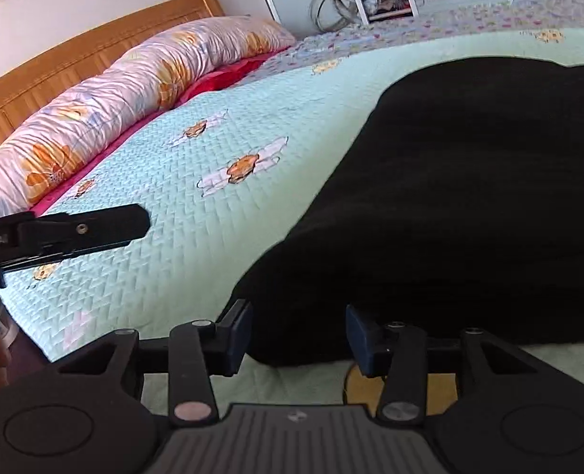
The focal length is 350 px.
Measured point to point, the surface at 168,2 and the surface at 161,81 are 81.0 centimetres apart.
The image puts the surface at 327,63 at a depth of 86.7 centimetres.
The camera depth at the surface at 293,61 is 115.6 centimetres.
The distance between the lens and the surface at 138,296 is 31.8 centimetres.
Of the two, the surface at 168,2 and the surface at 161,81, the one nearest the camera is the surface at 161,81.
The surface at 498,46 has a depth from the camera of 53.8 centimetres.
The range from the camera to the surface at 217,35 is 120.4 centimetres.
